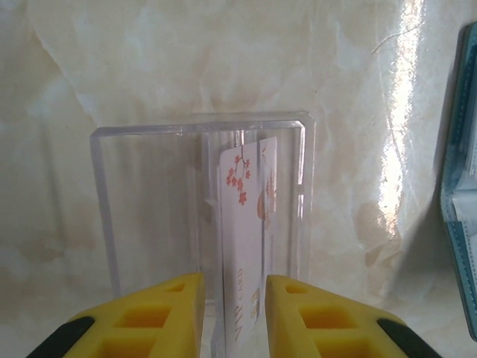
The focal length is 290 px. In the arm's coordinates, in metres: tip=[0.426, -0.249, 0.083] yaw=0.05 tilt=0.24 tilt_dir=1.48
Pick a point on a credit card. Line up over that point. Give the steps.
Credit card: at (250, 216)
Spot straight below the gripper: (231, 219)
Offset right in the picture ≈ 0.007 m
Offset up in the picture ≈ 0.015 m
Picture right, in the arm's axes = (cos(yaw), sin(yaw)) = (cos(0.05), sin(0.05)) = (0.999, 0.050)
Picture up, in the arm's axes = (-sin(yaw), cos(yaw)) = (-0.050, 0.999)
Move = offset right × picture right + offset up × picture up = 0.007 × (0.999, 0.050) + 0.015 × (-0.050, 0.999) = (0.006, 0.015) m
New position = tip + move = (0.426, -0.249) + (0.006, 0.015) = (0.432, -0.234) m
Length of the move = √(0.006² + 0.015²) = 0.016 m
Lined up to begin with (within 0.02 m)? 0.016 < 0.02, so yes
